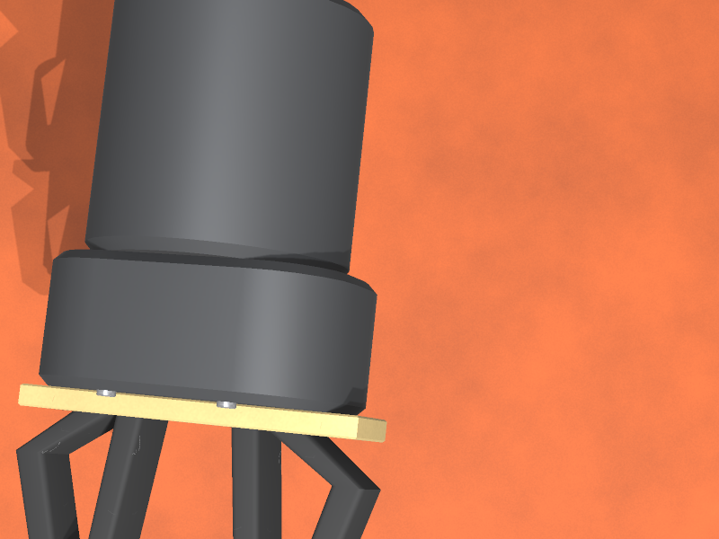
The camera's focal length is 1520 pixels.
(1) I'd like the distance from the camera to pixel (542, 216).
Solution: ~73.6 cm
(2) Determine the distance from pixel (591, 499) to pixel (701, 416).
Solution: ~6.6 cm
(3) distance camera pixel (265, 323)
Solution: ~37.5 cm
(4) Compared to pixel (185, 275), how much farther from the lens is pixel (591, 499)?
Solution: ~33.7 cm
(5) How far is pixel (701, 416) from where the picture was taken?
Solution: ~72.7 cm
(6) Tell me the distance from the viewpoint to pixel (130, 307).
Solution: ~38.6 cm
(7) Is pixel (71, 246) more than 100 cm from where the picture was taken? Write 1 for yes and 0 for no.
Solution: 0
